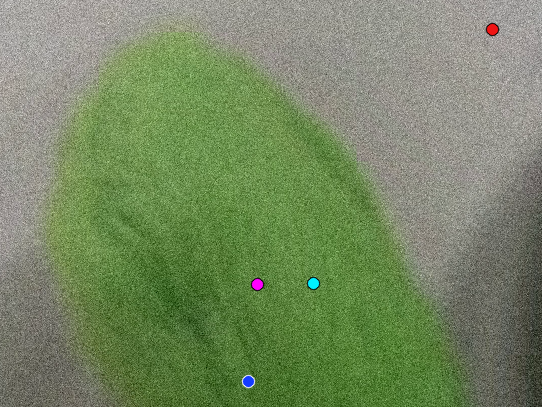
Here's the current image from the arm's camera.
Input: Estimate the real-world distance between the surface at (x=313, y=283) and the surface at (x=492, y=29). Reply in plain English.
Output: The Euclidean distance from the surface at (x=313, y=283) to the surface at (x=492, y=29) measures 10.2 cm.
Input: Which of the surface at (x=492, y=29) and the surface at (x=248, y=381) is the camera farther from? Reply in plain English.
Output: Looking at the surface at (x=492, y=29) and the surface at (x=248, y=381), the one further back is the surface at (x=492, y=29).
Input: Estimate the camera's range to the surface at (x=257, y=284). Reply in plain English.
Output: Measured from the camera, the surface at (x=257, y=284) is 6.0 cm away.
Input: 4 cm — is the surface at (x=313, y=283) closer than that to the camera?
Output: No.
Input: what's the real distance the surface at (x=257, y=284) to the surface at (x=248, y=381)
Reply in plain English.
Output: distance from the surface at (x=257, y=284) to the surface at (x=248, y=381) is roughly 0.7 cm
